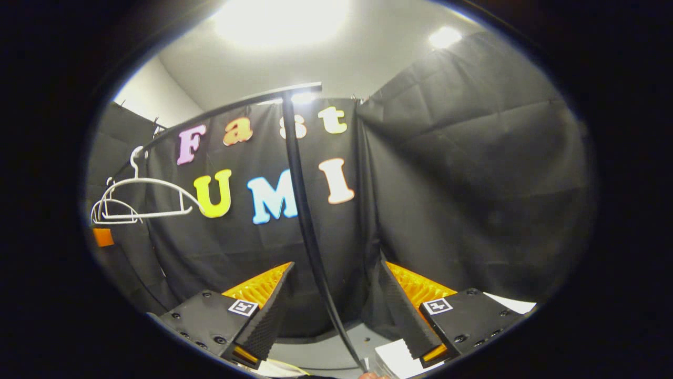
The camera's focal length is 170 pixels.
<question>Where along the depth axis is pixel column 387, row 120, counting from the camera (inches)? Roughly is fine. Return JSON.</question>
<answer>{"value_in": 36}</answer>
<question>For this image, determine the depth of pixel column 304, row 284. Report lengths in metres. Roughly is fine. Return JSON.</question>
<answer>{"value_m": 0.77}</answer>
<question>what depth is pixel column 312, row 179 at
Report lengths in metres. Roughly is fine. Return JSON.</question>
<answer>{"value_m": 0.97}</answer>
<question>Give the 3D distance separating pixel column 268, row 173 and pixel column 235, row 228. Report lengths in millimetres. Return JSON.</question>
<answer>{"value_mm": 417}</answer>
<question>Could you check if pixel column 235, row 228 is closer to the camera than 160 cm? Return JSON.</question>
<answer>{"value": true}</answer>
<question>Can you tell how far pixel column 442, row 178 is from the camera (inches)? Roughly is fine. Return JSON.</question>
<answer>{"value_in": 24}</answer>
